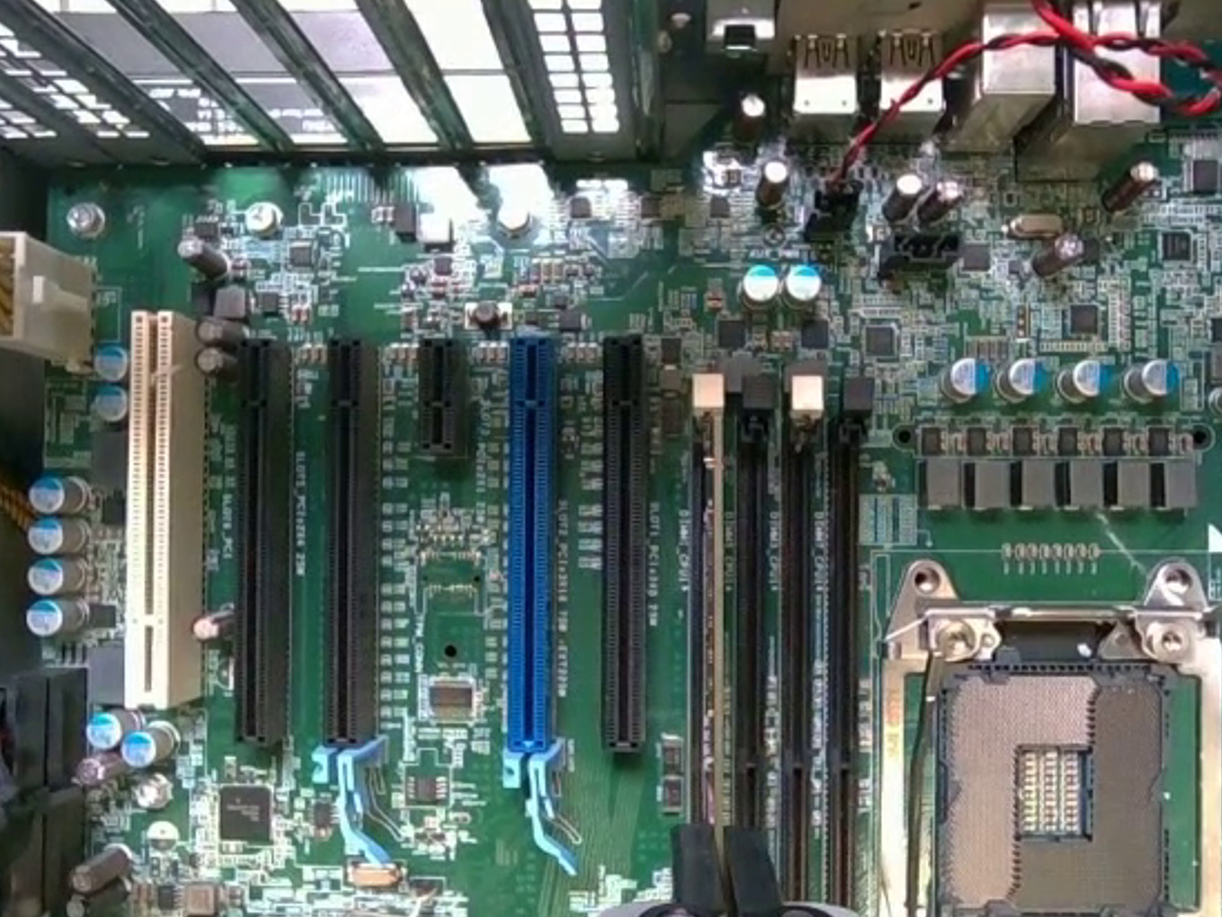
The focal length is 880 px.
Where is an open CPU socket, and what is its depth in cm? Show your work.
Pixel: (1045, 777)
Opposite edges: (885, 777), (1221, 780)
Size in pixels = sqrt((1221 - 885)^2 + (780 - 777)^2) = 336 px
Real size: about 7.5 cm
Distance = focal length * real size / size in pixels = 880 * 7.5 / 336 = 19.6 cm
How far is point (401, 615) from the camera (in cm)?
20.0
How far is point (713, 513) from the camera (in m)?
0.187
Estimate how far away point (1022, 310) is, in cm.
19.7
